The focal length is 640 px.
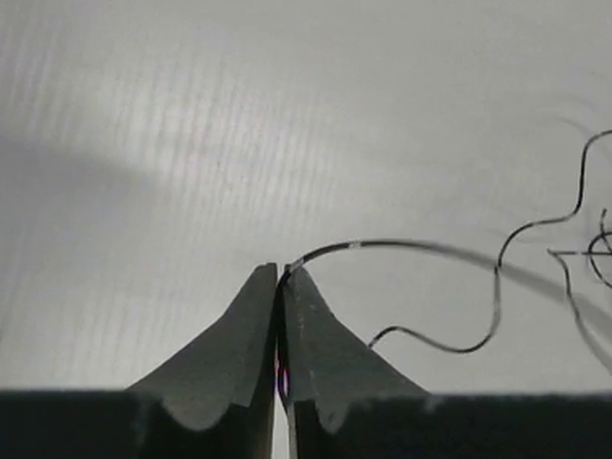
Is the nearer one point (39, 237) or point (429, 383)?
point (39, 237)

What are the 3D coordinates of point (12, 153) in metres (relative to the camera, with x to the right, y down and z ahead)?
(-0.105, -0.027, 0.215)

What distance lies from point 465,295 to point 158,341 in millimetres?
143

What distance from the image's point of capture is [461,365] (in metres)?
0.308

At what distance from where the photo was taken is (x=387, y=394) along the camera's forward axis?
73mm

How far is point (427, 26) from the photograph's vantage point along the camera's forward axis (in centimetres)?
26.4

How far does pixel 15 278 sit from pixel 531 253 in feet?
0.759

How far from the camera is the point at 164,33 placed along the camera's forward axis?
0.738 feet

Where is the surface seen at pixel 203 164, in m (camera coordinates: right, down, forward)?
(-0.041, -0.025, 0.241)

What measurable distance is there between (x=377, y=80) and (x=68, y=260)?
0.142 meters

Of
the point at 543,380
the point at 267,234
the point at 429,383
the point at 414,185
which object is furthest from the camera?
the point at 543,380

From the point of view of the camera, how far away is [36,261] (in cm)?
22.6

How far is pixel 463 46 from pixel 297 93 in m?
0.079

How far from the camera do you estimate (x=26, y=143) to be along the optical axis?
215 millimetres

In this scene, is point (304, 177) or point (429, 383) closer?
point (304, 177)

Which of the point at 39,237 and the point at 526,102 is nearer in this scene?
the point at 39,237

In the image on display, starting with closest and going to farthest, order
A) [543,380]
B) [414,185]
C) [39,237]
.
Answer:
[39,237]
[414,185]
[543,380]

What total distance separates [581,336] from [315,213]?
168mm

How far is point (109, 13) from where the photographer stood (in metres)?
0.217

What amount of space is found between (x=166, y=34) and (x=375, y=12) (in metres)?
0.086

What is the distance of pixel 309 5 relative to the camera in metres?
0.243

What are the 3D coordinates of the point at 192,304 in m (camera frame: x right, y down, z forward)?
(-0.047, 0.030, 0.252)

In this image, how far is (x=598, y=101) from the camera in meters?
0.305
